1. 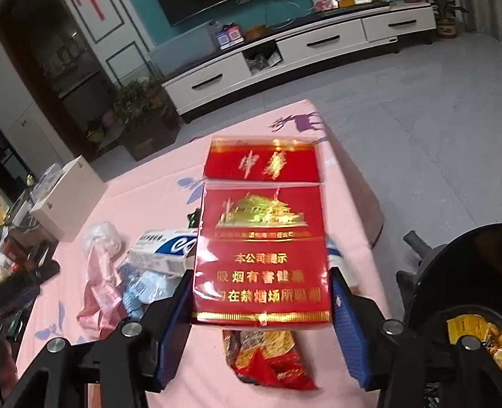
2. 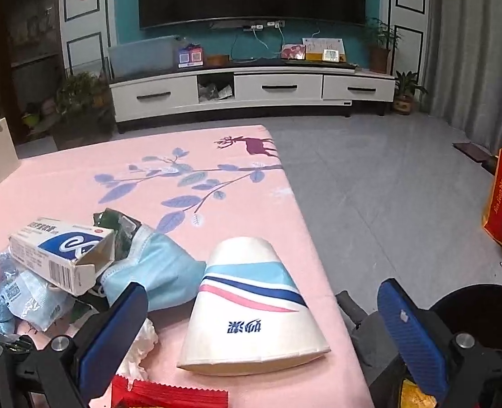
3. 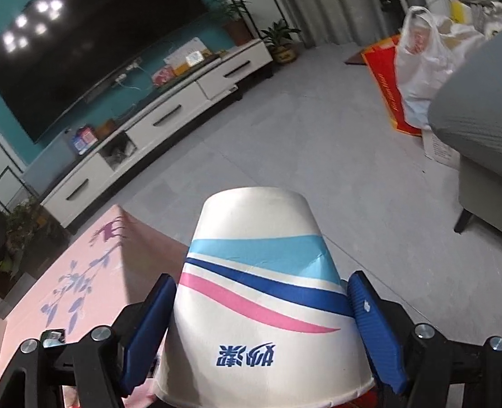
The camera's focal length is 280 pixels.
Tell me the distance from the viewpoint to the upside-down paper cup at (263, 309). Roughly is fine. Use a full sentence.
The distance between the lens and the upside-down paper cup at (263, 309) is 10 centimeters.
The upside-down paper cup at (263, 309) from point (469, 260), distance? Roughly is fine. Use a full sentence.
The real-world distance between the upside-down paper cup at (263, 309) and point (469, 260) is approximately 68 centimeters.
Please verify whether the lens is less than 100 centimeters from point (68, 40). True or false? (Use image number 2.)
false
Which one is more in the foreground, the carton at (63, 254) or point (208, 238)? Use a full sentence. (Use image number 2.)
The carton at (63, 254) and point (208, 238) differ in depth, and the closer of them is the carton at (63, 254).
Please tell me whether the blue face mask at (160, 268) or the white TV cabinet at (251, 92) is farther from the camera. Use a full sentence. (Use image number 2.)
Of the blue face mask at (160, 268) and the white TV cabinet at (251, 92), the more remote from the camera is the white TV cabinet.
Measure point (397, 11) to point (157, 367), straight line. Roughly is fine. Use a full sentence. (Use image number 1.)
Between point (397, 11) and point (157, 367), the distance is 218 centimeters.
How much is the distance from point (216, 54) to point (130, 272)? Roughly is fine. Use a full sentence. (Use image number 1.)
Measured in 3D, the distance from point (216, 54) to point (130, 272) is 178 centimeters.
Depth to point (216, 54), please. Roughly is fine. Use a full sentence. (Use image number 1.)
Point (216, 54) sits 172 centimeters from the camera.
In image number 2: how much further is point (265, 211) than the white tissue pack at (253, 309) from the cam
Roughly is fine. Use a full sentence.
The depth gap between the white tissue pack at (253, 309) and the farther point (265, 211) is 14 centimeters.
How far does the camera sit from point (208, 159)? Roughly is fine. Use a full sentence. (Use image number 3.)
The distance between the lens and point (208, 159) is 153 centimeters.
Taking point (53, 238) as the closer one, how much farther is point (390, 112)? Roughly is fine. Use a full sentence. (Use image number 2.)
Along the optical axis, point (390, 112) is offset behind point (53, 238) by 191 centimeters.
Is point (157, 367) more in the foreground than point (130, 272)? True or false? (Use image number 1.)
true
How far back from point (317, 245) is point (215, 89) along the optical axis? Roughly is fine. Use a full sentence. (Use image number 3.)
The range offset of point (215, 89) beyond point (317, 245) is 177 centimeters.
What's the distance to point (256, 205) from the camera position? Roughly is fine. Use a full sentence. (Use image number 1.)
The estimated depth of point (256, 205) from the camera is 11 centimeters.
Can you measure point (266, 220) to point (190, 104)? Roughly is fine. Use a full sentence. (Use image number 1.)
As the crow flies, point (266, 220) to point (190, 104) is 203 centimeters.
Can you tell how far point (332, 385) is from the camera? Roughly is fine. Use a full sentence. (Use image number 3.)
Point (332, 385) sits 8 centimeters from the camera.
